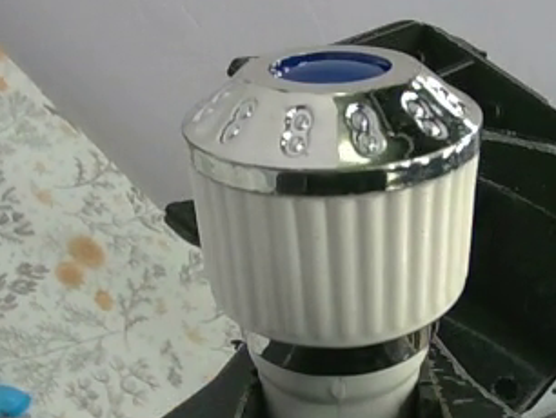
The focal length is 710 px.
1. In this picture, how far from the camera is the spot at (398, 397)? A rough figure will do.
around 10 centimetres
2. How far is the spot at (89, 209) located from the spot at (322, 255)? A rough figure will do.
around 70 centimetres
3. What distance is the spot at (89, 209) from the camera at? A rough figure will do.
around 75 centimetres
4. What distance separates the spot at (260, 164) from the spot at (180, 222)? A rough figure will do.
around 12 centimetres
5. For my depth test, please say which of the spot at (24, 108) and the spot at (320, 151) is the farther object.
the spot at (24, 108)
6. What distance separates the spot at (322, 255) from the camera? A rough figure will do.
around 8 centimetres
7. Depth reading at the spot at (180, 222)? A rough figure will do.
around 20 centimetres
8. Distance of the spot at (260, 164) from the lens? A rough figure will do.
around 8 centimetres
